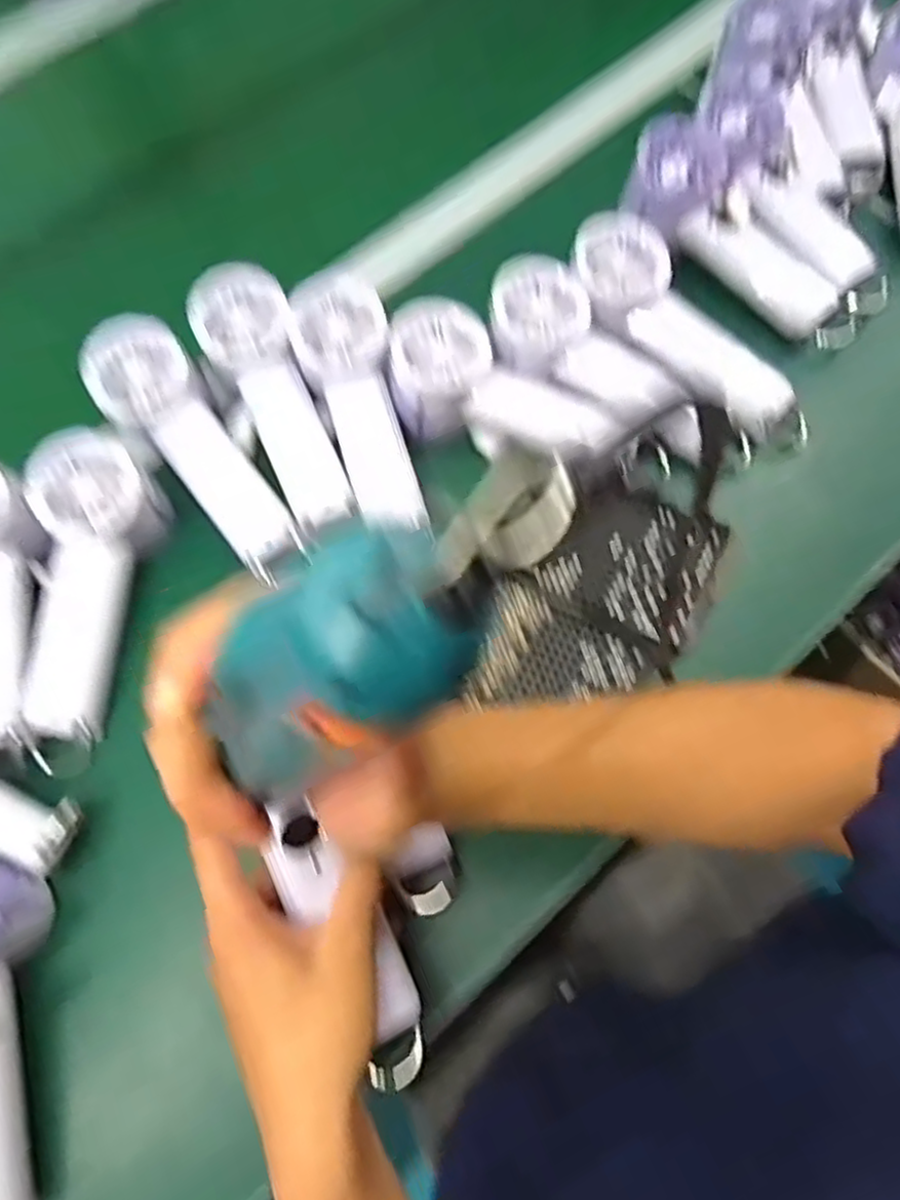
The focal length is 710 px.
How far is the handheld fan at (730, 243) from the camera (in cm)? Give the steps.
Endpoints: (636, 148), (855, 326)
Real size ≈ 20.3 cm
Apparent size = √((855 - 636)² + (326 - 148)²) = 282 px
Distance = focal length × real size / apparent size = 710 × 20.3 / 282 = 51.1 cm
